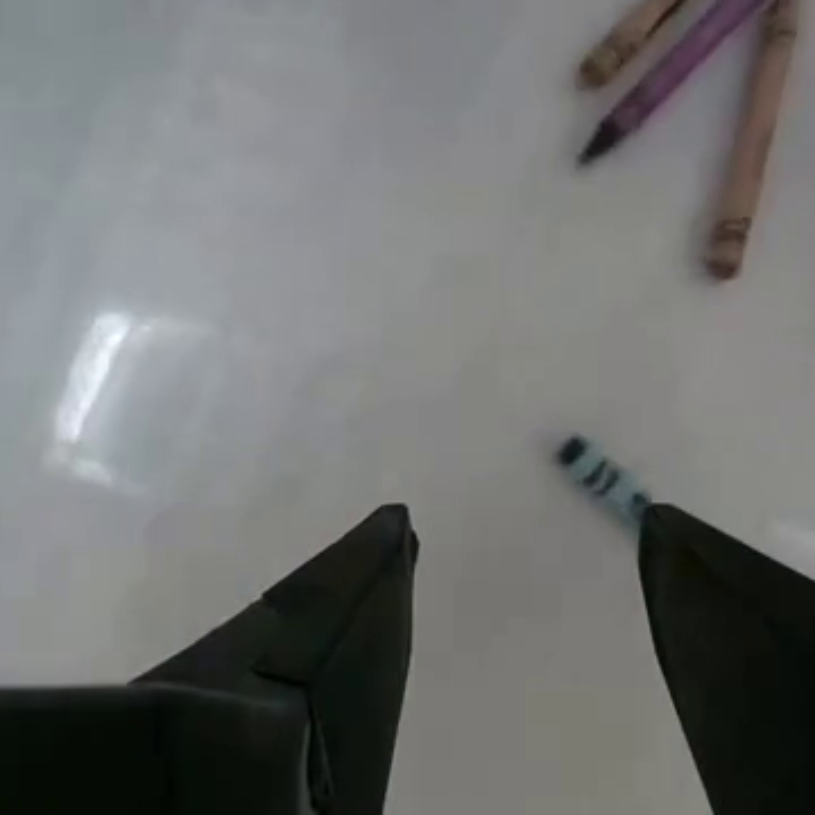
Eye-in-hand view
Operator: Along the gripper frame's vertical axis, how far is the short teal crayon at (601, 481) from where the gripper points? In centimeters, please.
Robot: down: 2.5 cm
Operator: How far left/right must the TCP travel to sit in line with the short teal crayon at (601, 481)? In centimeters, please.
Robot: right: 2.6 cm
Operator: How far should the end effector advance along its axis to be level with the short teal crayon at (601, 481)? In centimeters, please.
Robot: 7.5 cm
